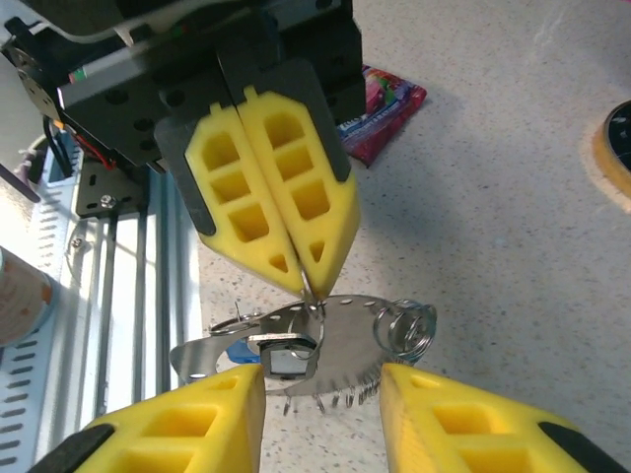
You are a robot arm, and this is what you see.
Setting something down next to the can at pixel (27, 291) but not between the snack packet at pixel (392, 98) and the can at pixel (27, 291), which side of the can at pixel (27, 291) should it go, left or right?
Left.
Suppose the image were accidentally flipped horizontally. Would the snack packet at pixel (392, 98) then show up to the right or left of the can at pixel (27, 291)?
Left.
